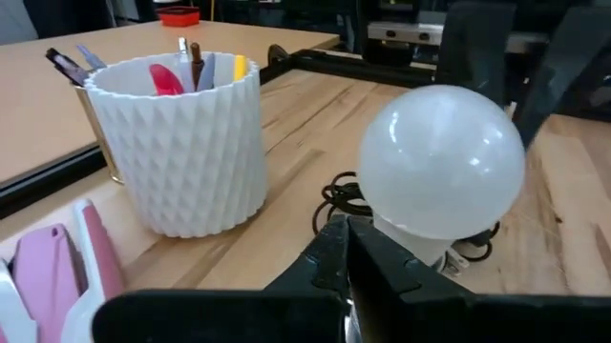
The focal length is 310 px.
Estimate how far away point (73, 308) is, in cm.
16.7
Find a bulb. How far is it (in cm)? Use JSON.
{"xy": [442, 161], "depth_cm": 12.1}
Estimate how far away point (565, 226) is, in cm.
27.0
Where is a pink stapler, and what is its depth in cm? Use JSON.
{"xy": [64, 281], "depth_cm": 18.4}
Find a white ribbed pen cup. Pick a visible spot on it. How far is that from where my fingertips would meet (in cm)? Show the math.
Where the fingertips would meet: at (336, 228), depth ≈ 11.0 cm
White ribbed pen cup: at (185, 142), depth ≈ 19.9 cm
Forward = object depth - fingertip depth = 19.9 - 11.0 = 8.9 cm
Right of the fingertips ≈ -9.0 cm
Down from the fingertips ≈ -4.0 cm
Total distance = √(forward² + right² + down²) = √(8.9² + (-9.0)² + (-4.0)²) = 13.3 cm
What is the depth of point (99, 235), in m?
0.22
